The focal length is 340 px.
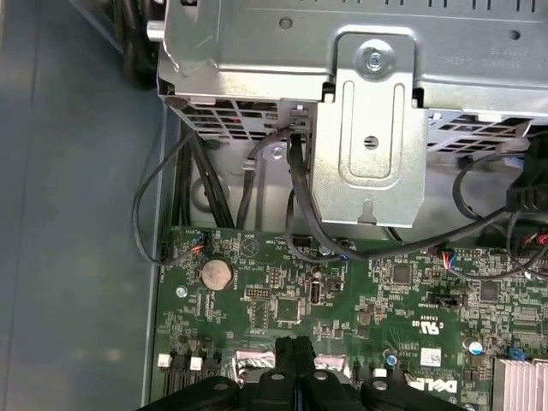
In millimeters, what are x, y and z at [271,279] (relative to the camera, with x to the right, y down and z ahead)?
(-1, 47, 228)

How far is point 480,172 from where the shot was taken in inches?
9.41

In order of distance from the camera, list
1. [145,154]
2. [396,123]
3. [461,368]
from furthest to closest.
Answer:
[461,368] > [145,154] > [396,123]

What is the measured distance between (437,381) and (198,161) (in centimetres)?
21.9

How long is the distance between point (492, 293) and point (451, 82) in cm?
14.9

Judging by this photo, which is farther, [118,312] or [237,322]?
[237,322]

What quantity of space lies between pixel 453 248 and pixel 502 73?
0.106m

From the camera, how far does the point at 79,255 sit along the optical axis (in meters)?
0.135

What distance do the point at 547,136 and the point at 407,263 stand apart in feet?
0.341

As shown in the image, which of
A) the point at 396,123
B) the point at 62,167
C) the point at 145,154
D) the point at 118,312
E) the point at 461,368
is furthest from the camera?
the point at 461,368

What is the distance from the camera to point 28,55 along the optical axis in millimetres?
101

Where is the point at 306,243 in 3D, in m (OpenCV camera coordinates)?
(0.023, 0.023, 0.223)

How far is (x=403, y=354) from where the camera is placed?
0.223m

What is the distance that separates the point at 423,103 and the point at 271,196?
122 mm

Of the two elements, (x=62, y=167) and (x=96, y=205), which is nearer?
(x=62, y=167)

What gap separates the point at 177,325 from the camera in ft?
0.752

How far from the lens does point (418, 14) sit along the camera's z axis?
147 mm

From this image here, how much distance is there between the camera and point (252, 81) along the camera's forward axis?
15.2 cm

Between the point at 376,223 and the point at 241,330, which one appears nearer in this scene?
the point at 376,223

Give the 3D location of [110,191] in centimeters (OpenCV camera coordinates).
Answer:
(-7.7, -0.8, 16.0)

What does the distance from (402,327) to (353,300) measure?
3.7cm

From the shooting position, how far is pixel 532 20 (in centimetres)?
14.5

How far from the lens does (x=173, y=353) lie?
22.8 centimetres
